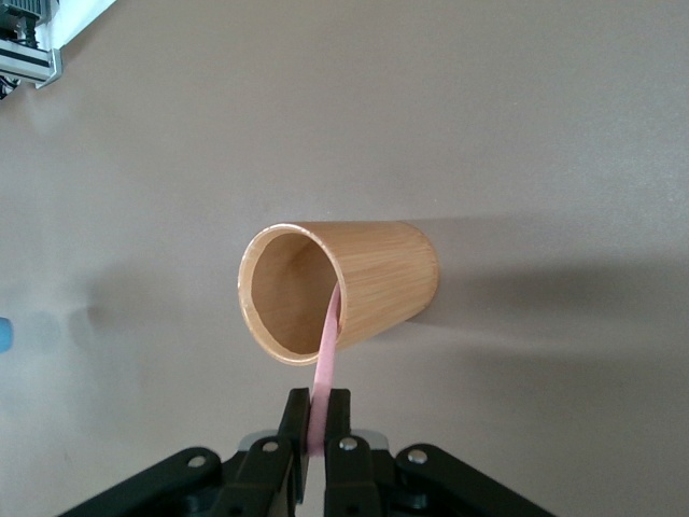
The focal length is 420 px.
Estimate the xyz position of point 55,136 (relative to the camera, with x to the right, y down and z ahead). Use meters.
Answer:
(-0.480, -0.204, 0.679)

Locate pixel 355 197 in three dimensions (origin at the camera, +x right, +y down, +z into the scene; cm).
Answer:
(0.7, -5.3, 35.4)

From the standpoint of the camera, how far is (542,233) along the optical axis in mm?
273

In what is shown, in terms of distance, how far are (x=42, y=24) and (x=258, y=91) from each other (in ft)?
1.754

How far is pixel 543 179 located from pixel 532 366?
0.414 feet

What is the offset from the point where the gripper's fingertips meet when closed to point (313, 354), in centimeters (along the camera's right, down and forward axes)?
(-0.8, -0.7, 6.7)

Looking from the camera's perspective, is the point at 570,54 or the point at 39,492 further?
the point at 39,492

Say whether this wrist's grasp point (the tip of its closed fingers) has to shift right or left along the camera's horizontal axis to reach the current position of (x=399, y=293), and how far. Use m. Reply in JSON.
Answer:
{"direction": "right", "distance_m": 0.044}

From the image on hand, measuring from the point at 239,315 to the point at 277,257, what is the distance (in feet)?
0.663

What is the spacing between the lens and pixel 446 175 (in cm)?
30.7

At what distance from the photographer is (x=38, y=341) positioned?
0.797m

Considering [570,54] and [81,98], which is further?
[81,98]

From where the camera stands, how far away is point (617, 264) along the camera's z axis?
250 mm

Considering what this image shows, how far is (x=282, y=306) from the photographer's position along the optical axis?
280 millimetres

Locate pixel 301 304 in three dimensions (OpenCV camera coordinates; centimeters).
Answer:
(-3.2, 3.1, 29.3)

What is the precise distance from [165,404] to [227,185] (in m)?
0.314

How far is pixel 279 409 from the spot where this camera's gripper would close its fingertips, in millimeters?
287

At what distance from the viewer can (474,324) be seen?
0.998ft

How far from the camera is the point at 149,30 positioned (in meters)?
0.507

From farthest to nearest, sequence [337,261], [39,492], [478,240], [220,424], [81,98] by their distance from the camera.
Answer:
[39,492]
[81,98]
[220,424]
[478,240]
[337,261]

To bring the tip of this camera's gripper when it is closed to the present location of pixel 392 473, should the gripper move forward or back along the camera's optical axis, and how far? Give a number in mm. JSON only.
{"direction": "back", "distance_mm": 53}

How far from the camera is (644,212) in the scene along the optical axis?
0.241m

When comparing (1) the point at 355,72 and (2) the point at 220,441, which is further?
(2) the point at 220,441

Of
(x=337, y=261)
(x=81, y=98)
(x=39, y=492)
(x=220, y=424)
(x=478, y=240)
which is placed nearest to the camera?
(x=337, y=261)

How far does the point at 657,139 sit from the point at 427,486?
241 mm

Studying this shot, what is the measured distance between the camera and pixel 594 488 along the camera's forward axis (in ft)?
0.875
